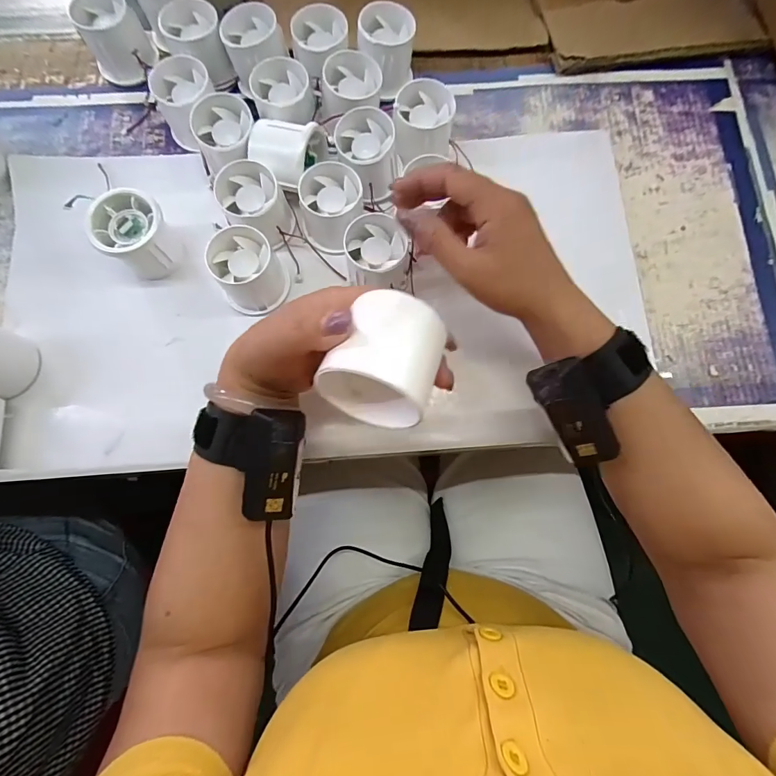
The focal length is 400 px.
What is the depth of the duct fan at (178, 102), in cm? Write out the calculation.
Edge pixels: (155, 65), (198, 151)
Actual size ≈ 8.7 cm
Apparent size = √((198 - 155)² + (151 - 65)²) = 96 px
Distance = focal length · actual size / apparent size = 400 · 8.7 / 96 = 36.2 cm
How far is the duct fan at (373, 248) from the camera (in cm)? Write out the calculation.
Edge pixels: (377, 212), (377, 288)
Actual size ≈ 6.5 cm
Apparent size = 288 - 212 = 76 px
Distance = focal length · actual size / apparent size = 400 · 6.5 / 76 = 34.2 cm
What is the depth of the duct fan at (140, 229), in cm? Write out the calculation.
Edge pixels: (92, 201), (181, 262)
Actual size ≈ 9.0 cm
Apparent size = √((181 - 92)² + (262 - 201)²) = 108 px
Distance = focal length · actual size / apparent size = 400 · 9.0 / 108 = 33.3 cm
